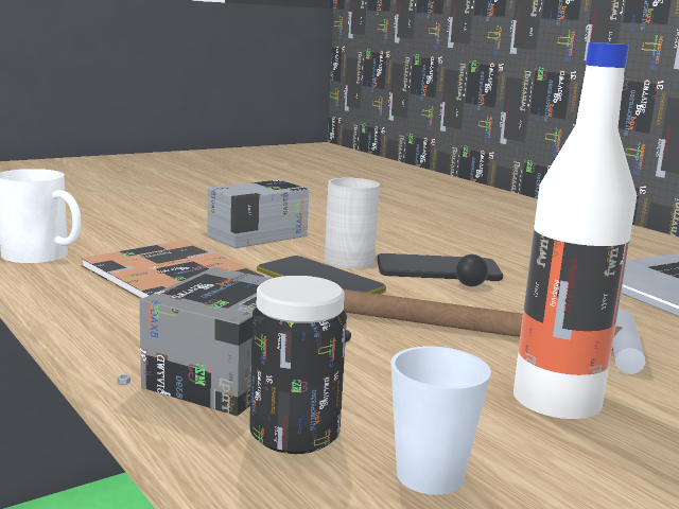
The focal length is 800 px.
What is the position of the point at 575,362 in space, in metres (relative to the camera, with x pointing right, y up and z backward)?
(0.192, -0.087, -0.650)

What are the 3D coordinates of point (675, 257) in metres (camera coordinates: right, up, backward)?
(0.468, -0.004, -1.114)

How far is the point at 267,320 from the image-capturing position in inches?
22.21

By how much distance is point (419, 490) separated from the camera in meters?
0.549

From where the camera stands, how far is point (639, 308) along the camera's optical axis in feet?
3.079

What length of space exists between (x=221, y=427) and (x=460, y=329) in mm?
319

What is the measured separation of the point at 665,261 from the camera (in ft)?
3.580

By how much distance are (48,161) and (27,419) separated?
573 millimetres

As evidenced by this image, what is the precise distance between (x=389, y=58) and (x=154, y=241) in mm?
882

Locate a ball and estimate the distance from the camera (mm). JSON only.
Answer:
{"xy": [471, 270], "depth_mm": 959}

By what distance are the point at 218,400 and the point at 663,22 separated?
3.213 feet

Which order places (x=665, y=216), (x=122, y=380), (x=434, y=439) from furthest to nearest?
(x=665, y=216)
(x=122, y=380)
(x=434, y=439)

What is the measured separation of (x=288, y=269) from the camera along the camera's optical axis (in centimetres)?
98.0

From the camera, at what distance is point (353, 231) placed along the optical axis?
1.011 meters

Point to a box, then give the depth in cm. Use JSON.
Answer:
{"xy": [201, 339], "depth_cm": 63.5}

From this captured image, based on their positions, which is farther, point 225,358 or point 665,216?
point 665,216

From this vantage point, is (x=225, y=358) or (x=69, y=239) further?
(x=69, y=239)

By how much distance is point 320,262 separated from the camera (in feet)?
3.425

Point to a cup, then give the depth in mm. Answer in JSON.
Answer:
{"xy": [436, 415], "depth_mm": 522}

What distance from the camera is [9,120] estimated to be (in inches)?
61.20

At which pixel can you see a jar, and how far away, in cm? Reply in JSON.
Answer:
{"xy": [297, 364], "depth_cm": 56.2}
